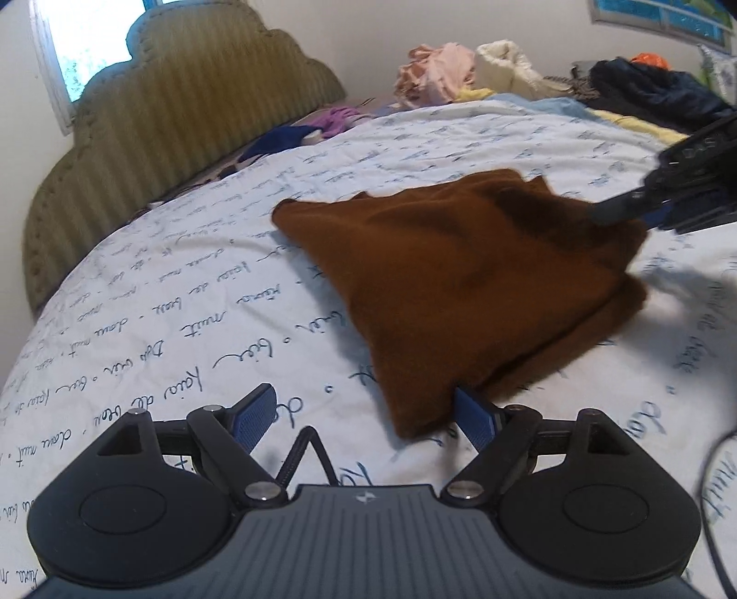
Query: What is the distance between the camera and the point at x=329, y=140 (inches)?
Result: About 25.5 in.
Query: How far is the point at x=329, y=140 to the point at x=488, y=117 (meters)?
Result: About 0.321 m.
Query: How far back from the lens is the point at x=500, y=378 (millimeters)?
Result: About 171 mm.
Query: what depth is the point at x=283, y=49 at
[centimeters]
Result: About 142.5 cm.
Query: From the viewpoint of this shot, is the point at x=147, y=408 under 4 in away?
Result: No.
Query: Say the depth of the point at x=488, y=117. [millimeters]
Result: About 556 mm.
